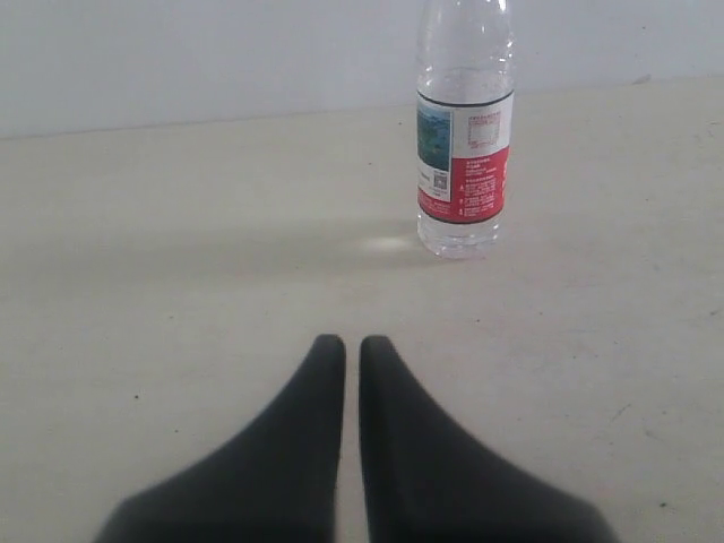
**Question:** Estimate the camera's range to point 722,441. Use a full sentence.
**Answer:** From the lens, point 722,441 is about 29.3 centimeters away.

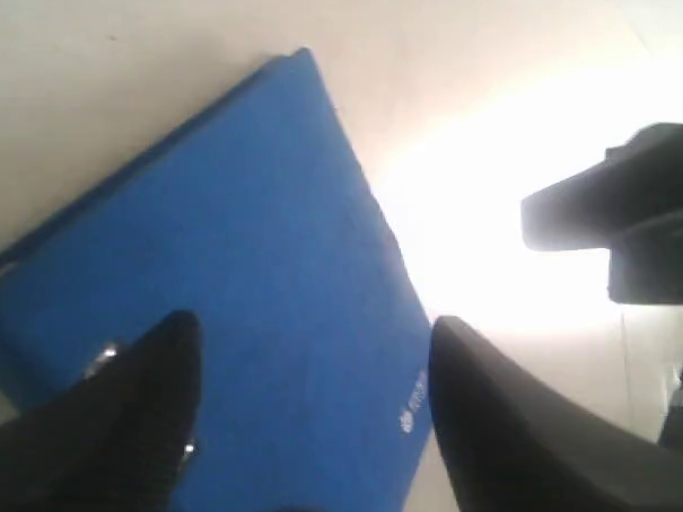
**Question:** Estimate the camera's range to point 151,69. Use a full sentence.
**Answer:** From the lens, point 151,69 is about 19.2 centimeters away.

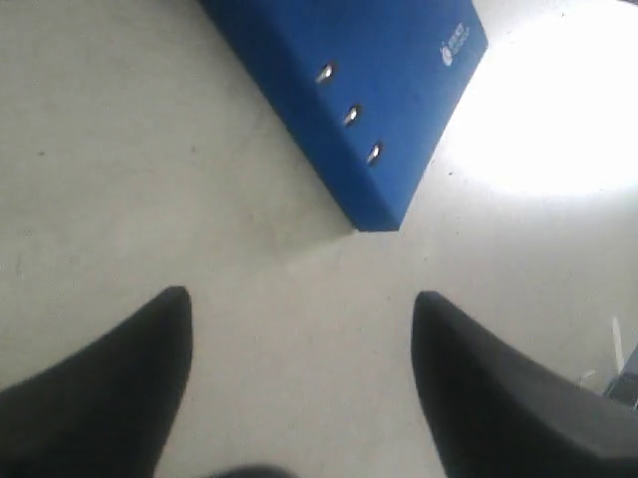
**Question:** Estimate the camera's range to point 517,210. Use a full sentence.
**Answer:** From the lens, point 517,210 is about 33.0 centimeters away.

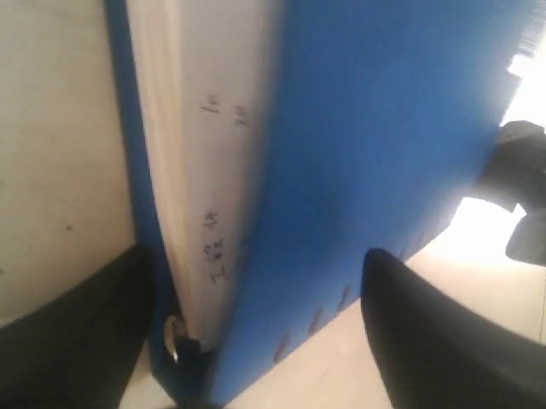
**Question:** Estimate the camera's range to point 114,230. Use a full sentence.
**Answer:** From the lens, point 114,230 is about 11.7 centimeters away.

